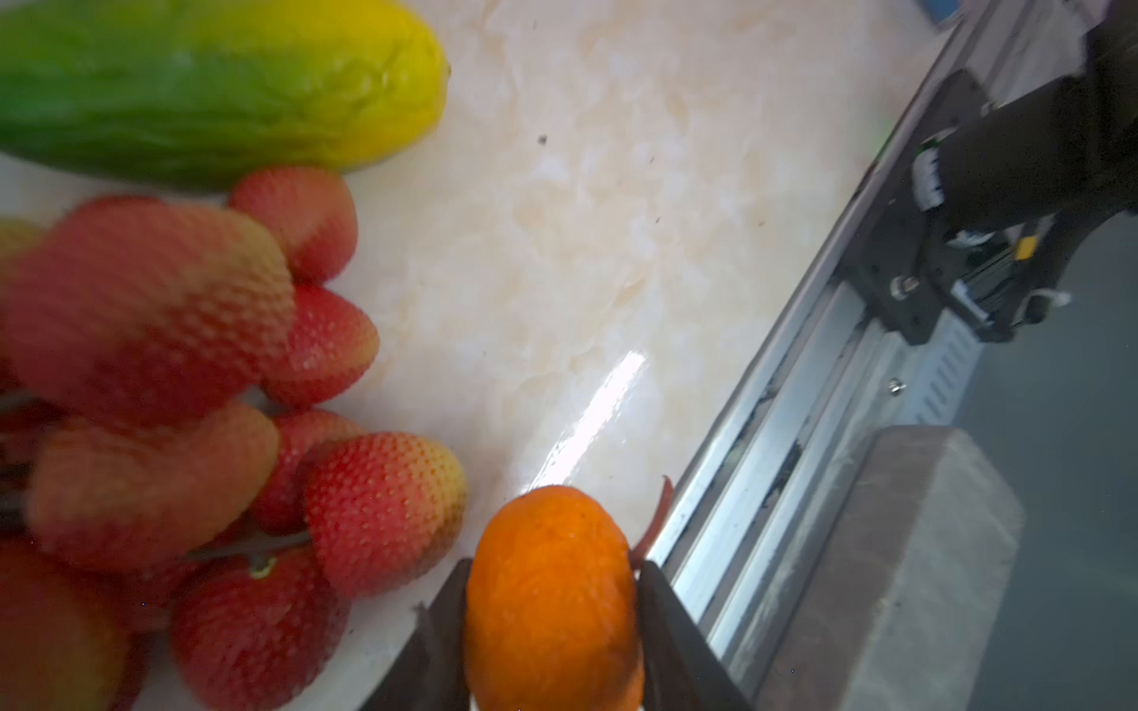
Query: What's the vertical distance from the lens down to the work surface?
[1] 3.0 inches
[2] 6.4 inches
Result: [2]
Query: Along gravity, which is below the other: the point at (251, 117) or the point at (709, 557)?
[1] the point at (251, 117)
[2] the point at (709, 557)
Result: [2]
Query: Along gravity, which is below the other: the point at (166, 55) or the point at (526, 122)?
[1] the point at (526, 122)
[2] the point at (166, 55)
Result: [1]
